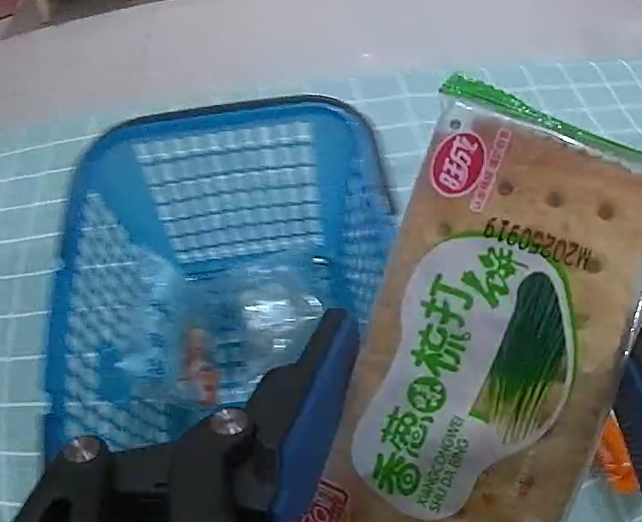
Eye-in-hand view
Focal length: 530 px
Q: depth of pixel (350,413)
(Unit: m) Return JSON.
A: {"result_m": 0.113}
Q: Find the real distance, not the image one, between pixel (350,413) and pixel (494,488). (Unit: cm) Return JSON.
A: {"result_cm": 3.4}
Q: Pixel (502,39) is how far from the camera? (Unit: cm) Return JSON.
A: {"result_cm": 122.5}
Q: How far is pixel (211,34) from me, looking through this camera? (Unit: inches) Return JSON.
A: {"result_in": 50.3}
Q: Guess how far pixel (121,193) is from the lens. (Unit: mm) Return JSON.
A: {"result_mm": 308}
